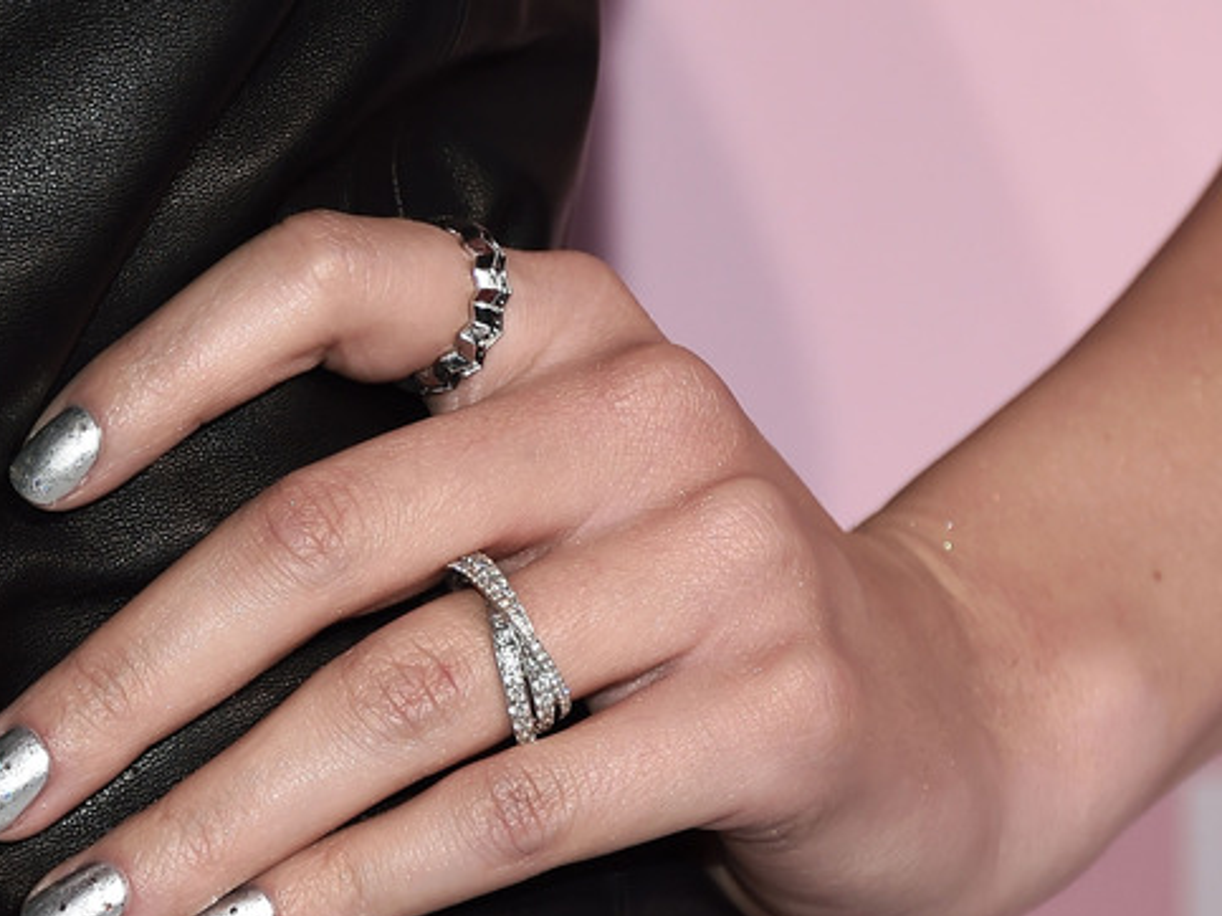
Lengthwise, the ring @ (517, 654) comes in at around 0.019 m.
